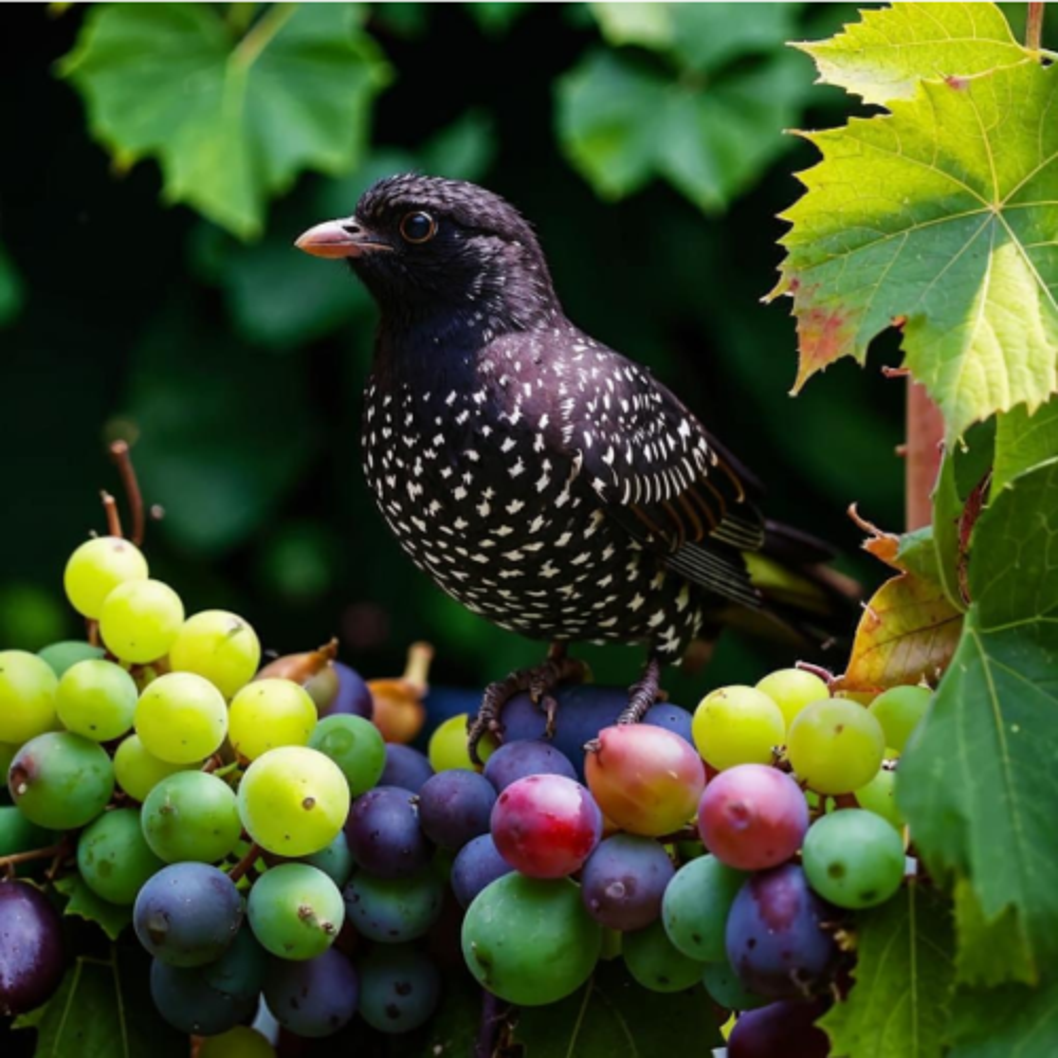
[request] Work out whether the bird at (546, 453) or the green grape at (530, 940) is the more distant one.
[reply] bird
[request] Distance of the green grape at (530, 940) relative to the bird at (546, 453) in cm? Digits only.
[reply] 13.9
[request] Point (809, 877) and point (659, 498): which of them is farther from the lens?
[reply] point (659, 498)
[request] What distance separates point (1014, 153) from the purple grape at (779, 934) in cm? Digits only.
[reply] 12.6
